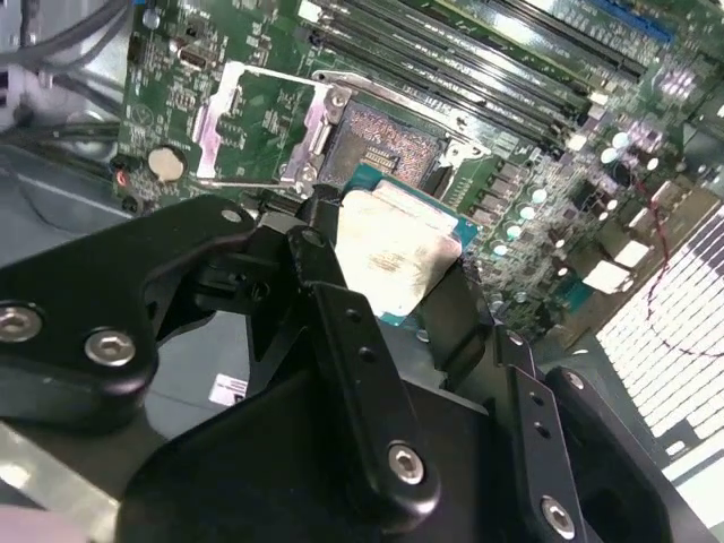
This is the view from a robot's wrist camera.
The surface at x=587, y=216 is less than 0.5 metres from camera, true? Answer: yes
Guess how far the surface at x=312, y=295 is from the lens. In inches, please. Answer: roughly 3.5 inches
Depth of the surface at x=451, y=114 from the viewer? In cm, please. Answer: roughly 24.1 centimetres
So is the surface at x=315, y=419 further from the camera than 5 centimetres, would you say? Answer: yes
